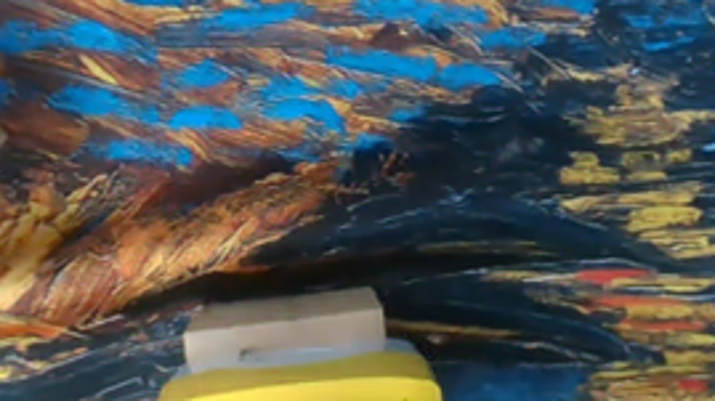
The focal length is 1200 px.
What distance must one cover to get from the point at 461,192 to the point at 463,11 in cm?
6.1

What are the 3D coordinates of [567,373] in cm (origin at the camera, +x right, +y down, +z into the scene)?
(7.1, 5.9, 40.6)

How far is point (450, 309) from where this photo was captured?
15.88 inches

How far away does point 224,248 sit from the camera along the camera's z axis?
15.30 inches

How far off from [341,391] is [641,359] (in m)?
0.161

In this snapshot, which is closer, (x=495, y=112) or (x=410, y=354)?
(x=410, y=354)

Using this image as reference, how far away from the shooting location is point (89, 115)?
0.398 m

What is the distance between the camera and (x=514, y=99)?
0.403 meters

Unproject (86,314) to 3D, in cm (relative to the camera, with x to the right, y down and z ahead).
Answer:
(-8.9, 3.8, 39.5)

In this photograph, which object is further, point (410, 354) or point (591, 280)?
point (591, 280)

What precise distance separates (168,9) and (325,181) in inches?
3.05

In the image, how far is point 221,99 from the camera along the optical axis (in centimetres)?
40.0

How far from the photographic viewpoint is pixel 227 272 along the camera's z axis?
39.0 centimetres

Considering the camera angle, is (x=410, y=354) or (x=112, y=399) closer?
(x=410, y=354)

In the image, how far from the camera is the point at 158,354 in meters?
0.400

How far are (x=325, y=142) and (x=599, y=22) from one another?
0.100 meters

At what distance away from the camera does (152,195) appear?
15.60 inches

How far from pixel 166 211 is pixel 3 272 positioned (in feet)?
0.187

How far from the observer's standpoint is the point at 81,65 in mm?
397

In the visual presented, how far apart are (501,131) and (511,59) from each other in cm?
2.4

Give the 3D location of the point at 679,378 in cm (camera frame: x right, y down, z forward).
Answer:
(10.9, 6.0, 40.8)
